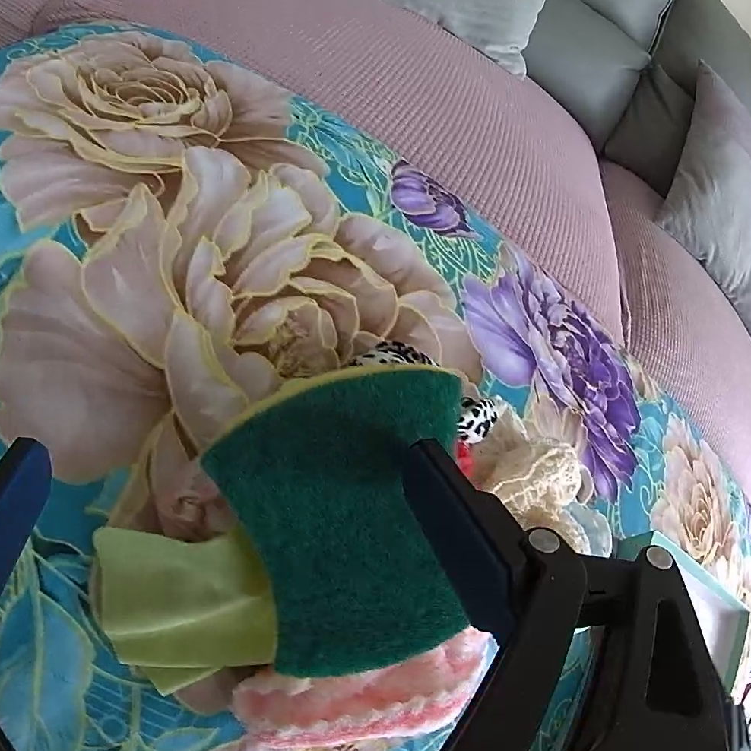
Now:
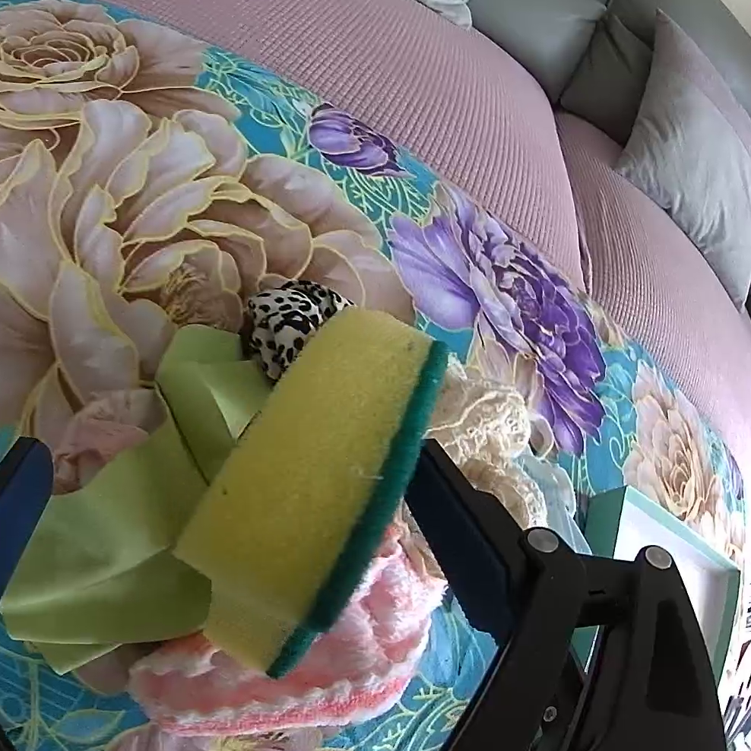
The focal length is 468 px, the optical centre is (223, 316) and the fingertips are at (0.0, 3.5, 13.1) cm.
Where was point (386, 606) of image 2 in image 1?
[456, 632]
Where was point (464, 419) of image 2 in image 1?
[532, 474]
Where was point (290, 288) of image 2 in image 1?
[387, 349]
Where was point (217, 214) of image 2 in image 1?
[315, 272]
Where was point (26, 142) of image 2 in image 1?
[131, 186]
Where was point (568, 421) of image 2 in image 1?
[606, 470]
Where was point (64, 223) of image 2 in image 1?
[175, 273]
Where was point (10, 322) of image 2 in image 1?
[125, 368]
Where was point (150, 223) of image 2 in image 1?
[257, 278]
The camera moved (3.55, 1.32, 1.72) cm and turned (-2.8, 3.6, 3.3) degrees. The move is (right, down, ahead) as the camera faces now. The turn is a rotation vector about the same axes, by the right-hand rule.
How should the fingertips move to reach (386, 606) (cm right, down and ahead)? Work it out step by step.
In image 1: (456, 632)
Lens distortion: too large to triangulate
Estimated depth ≈ 13.9 cm
Right of the camera ≈ 5.9 cm
Down from the camera ≈ 10.5 cm
Offset = (right, down, depth) − fingertips = (5.9, 10.5, 13.9) − (0.0, 3.5, 13.1) = (5.9, 7.0, 0.8) cm
Is that point where the fingertips would close? no
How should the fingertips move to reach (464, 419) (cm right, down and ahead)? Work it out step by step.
In image 1: (532, 474)
Lens distortion: too large to triangulate
Estimated depth ≈ 15.2 cm
Right of the camera ≈ 8.8 cm
Down from the camera ≈ 3.8 cm
Offset = (right, down, depth) − fingertips = (8.8, 3.8, 15.2) − (0.0, 3.5, 13.1) = (8.8, 0.3, 2.1) cm
Is that point where the fingertips would close? no
